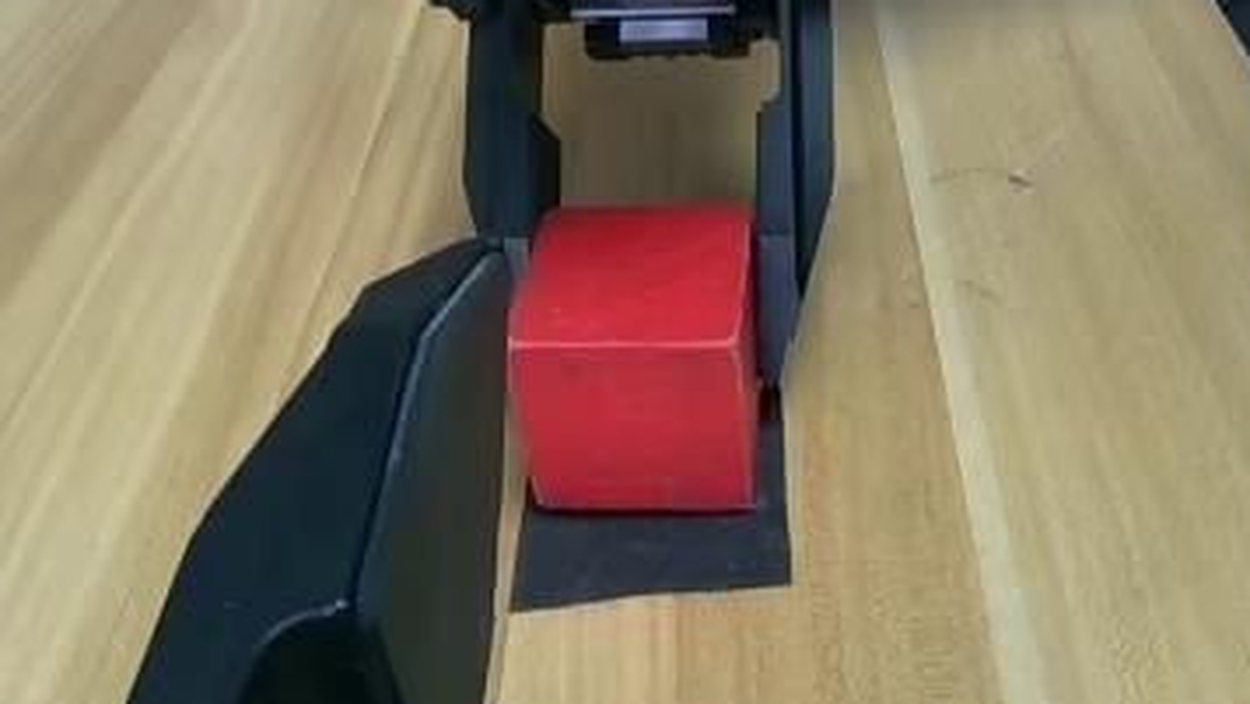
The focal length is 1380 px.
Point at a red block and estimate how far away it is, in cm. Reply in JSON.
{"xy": [639, 316], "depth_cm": 23.5}
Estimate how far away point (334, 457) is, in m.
0.08
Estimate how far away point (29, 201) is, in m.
0.36
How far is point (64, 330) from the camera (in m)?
0.31
